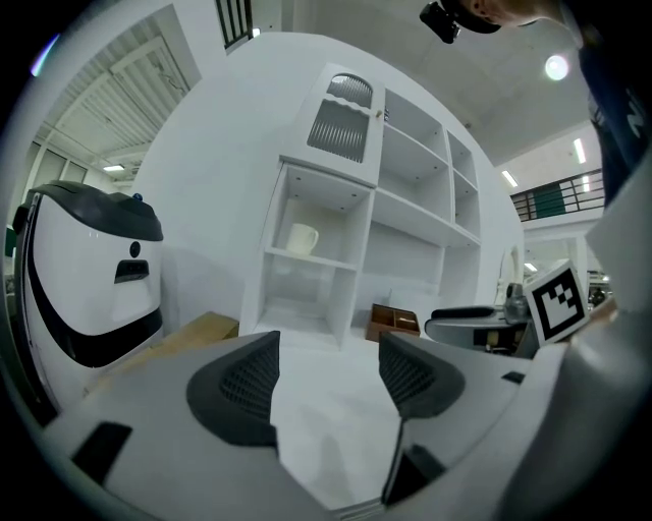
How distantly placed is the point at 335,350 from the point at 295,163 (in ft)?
1.77

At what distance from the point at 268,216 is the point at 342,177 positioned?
0.24 meters

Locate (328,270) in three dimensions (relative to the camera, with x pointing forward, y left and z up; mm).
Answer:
(713, -7, -48)

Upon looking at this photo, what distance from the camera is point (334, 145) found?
39.9cm

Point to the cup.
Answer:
(301, 239)

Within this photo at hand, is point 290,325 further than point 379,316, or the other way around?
point 379,316

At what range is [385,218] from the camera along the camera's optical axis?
63.7 cm

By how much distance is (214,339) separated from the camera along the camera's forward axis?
411 mm

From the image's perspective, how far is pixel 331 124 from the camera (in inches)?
15.68

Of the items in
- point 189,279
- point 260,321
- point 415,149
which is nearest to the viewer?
point 260,321

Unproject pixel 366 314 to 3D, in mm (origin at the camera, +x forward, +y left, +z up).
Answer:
(714, -191, -269)

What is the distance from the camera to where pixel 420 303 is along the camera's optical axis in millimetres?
764

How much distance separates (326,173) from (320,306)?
507 mm

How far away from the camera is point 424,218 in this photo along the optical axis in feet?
1.75

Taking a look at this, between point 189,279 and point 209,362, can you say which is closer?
point 209,362

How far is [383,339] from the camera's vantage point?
8.6cm

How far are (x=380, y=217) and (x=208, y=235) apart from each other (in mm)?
804

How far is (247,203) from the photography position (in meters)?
0.66
